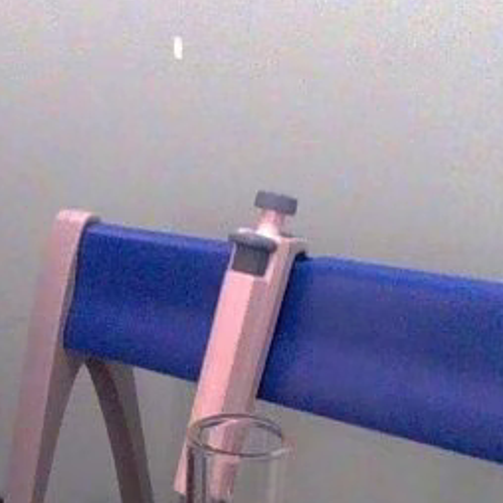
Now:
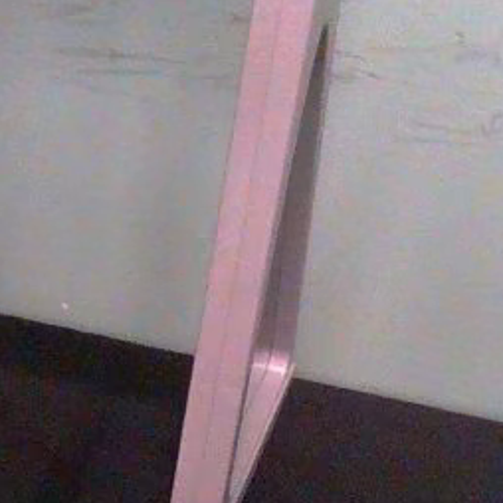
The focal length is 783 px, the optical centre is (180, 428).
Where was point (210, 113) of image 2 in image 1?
[501, 482]
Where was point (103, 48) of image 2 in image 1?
hidden
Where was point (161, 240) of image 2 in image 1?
out of view
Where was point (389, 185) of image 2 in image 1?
out of view
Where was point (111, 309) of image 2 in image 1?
out of view
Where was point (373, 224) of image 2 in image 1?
out of view
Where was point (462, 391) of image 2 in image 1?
out of view
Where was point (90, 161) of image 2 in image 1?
[378, 502]
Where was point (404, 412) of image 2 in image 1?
out of view
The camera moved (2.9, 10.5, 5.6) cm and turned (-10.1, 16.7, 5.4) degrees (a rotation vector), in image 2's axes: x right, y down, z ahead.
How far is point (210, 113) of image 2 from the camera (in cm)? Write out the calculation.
Same point in image 1: (501, 482)
Lens distortion: small
Corrected for the turn = (501, 482) rotated by (10.1, -16.7, -5.4) degrees = (255, 326)
Parallax in y = 326 − 113 = 213 px
Pixels from centre = 326 − 428 = -102 px
Depth = (focal length × move down − pixels from centre × move ahead) / parallax = (783 × 10.5 − (-102) × 5.6) / 213 = (8221.5 − (-571.2)) / 213 = 8792.7 / 213 = 41.3 cm
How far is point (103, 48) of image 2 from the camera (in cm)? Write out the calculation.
Same point in image 1: hidden, so can't triangulate
Depth ≈ 40.9 cm
